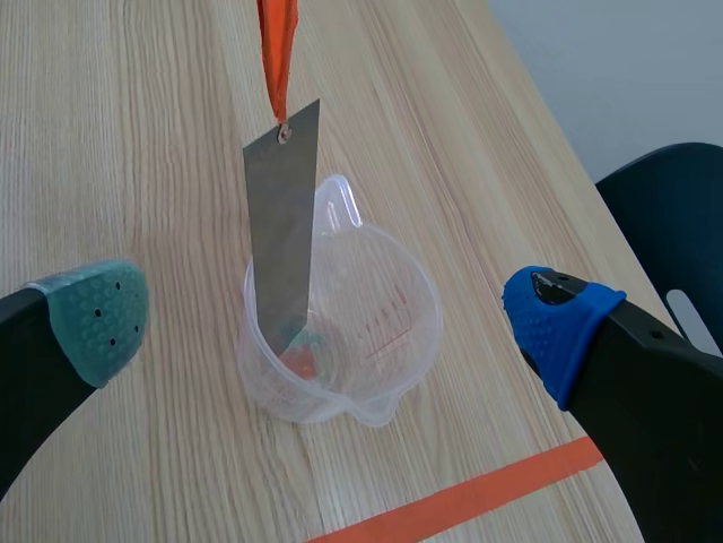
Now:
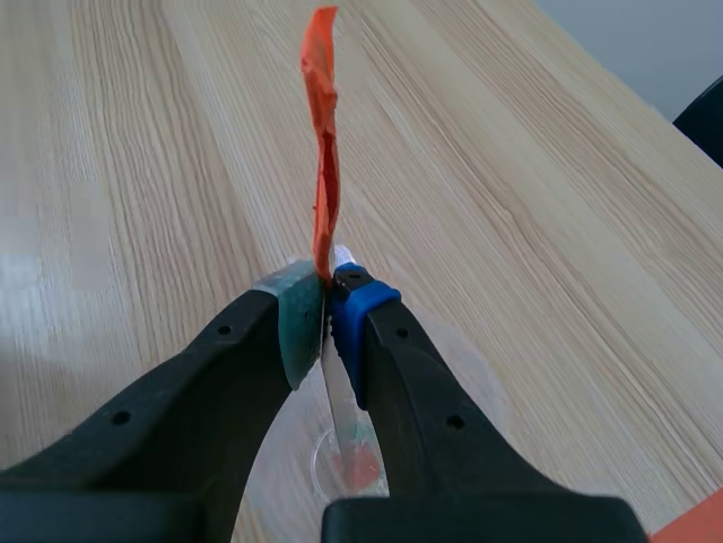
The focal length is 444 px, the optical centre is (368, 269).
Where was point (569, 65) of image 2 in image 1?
[530, 111]
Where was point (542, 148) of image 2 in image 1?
[495, 168]
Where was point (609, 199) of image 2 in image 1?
[535, 222]
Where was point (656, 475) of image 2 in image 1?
[520, 427]
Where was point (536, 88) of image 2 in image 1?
[500, 120]
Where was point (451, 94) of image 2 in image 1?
[434, 101]
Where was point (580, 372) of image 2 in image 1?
[484, 341]
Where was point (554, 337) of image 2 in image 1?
[470, 310]
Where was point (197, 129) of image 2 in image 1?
[211, 52]
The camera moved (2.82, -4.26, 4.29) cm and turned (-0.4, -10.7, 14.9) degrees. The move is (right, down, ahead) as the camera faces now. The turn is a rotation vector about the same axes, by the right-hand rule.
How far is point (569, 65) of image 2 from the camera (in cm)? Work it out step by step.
Same point in image 1: (530, 111)
Lens distortion: small
With the camera's turn undone = (530, 111) rotated by (0.4, 10.7, -14.9) degrees = (579, 44)
Shift in y = 44 - 65 = -21 px
Pixels from centre = 44 - 269 = -225 px
Depth = (focal length · move down - pixels from centre · move ahead) / shift = (444 · (-4.26) - (-225) · 4.29) / (-21) = (-1891.44 - (-965.25)) / (-21) = -926.19 / (-21) = 44.1 cm
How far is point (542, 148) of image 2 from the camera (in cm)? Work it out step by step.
Same point in image 1: (495, 168)
Lens distortion: small
With the camera's turn undone = (495, 168) rotated by (0.4, 10.7, -14.9) degrees = (556, 115)
Shift in y = 115 - 148 = -33 px
Pixels from centre = 115 - 269 = -154 px
Depth = (focal length · move down - pixels from centre · move ahead) / shift = (444 · (-4.26) - (-154) · 4.29) / (-33) = (-1891.44 - (-660.66)) / (-33) = -1230.78 / (-33) = 37.3 cm
